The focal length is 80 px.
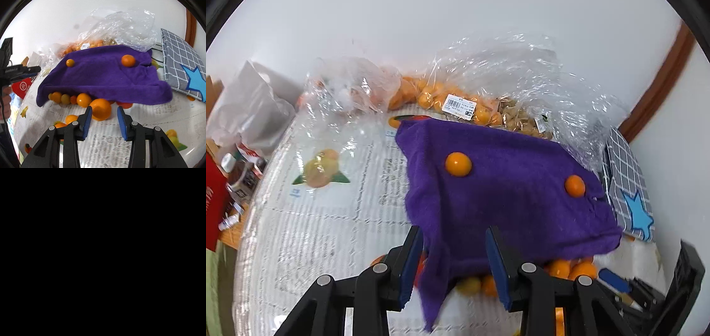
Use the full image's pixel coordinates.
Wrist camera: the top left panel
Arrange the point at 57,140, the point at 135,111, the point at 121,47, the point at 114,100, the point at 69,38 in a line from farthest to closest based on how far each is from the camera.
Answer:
the point at 69,38
the point at 121,47
the point at 114,100
the point at 135,111
the point at 57,140

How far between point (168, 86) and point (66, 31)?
1.946 feet

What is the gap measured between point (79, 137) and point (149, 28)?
33.3 centimetres

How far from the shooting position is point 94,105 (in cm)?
13.4

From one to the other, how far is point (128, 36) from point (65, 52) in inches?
13.70

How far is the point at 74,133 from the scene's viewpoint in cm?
6.2

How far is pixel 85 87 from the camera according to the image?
0.529 ft

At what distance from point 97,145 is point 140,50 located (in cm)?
28.1

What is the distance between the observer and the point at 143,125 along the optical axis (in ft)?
0.41

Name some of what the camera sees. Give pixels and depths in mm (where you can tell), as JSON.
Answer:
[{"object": "purple towel", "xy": [103, 77], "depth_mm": 217}, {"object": "big orange", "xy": [101, 110], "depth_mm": 130}, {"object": "blue star", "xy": [184, 68]}, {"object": "red packet", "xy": [21, 87]}]

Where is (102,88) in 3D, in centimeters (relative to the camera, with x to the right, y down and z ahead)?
(-0.4, 0.1, 15.3)

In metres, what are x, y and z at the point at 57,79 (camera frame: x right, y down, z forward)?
(-0.169, -0.031, 0.246)

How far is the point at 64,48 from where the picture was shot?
378mm

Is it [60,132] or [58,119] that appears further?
[58,119]

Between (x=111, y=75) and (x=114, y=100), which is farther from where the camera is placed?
(x=111, y=75)

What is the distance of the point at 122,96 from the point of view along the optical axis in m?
0.15

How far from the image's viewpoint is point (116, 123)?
5.46 inches

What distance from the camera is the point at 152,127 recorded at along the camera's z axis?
11.6 centimetres
